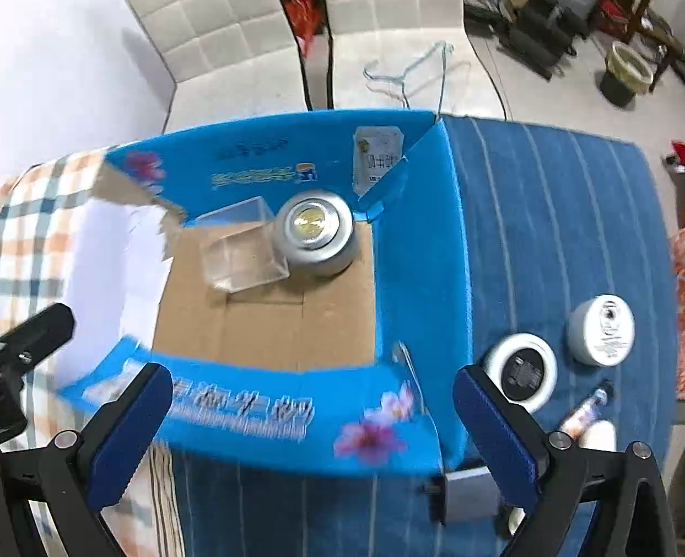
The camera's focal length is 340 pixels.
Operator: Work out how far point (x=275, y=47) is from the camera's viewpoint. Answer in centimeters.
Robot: roughly 81.3 cm
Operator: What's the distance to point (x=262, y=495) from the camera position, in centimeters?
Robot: roughly 28.5 cm
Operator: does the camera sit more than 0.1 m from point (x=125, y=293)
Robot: yes
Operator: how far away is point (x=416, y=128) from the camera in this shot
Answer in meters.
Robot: roughly 0.243 m
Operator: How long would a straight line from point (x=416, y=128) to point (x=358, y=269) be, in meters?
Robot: roughly 0.141 m
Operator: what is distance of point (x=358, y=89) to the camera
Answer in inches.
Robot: roughly 29.2 in
